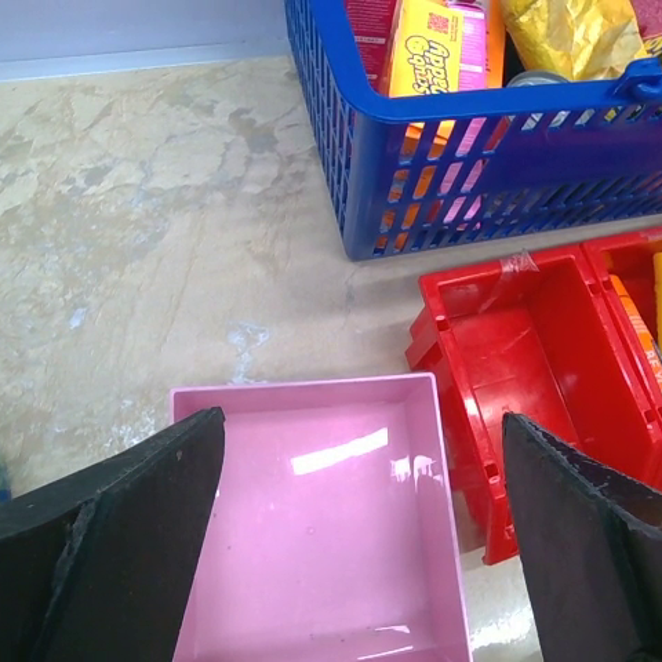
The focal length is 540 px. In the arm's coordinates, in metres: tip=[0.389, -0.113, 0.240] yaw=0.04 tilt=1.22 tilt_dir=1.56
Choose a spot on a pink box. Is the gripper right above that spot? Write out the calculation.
Pink box: pixel (328, 564)
Where the gripper would land: (319, 496)
Offset right in the picture: about 0.008 m
Offset up in the picture: about -0.042 m
Picture right, in the arm's axes = (cos(yaw), sin(yaw)) = (cos(0.04), sin(0.04)) = (0.999, 0.040)
Picture up, in the arm's axes = (-sin(yaw), cos(yaw)) = (-0.040, 0.999)
Move = offset right * picture right + offset up * picture up = 0.008 * (0.999, 0.040) + (-0.042) * (-0.040, 0.999) = (0.010, -0.042) m
New position = tip + move = (0.389, -0.113) + (0.010, -0.042) = (0.399, -0.155) m
Length of the move = sqrt(0.010^2 + (-0.042)^2) = 0.043 m
Lined up (within 0.02 m)? 0.043 >= 0.02, so no
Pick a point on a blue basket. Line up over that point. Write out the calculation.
Blue basket: pixel (640, 144)
Where the gripper would land: (319, 496)
Offset right in the picture: about 0.177 m
Offset up in the picture: about 0.197 m
Picture right, in the arm's axes = (cos(yaw), sin(yaw)) = (cos(0.04), sin(0.04)) = (0.999, 0.040)
Picture up, in the arm's axes = (-sin(yaw), cos(yaw)) = (-0.040, 0.999)
Move = offset right * picture right + offset up * picture up = 0.177 * (0.999, 0.040) + 0.197 * (-0.040, 0.999) = (0.169, 0.204) m
New position = tip + move = (0.389, -0.113) + (0.169, 0.204) = (0.558, 0.091) m
Length of the move = sqrt(0.169^2 + 0.204^2) = 0.265 m
Already lined up (within 0.02 m)? 0.265 >= 0.02, so no
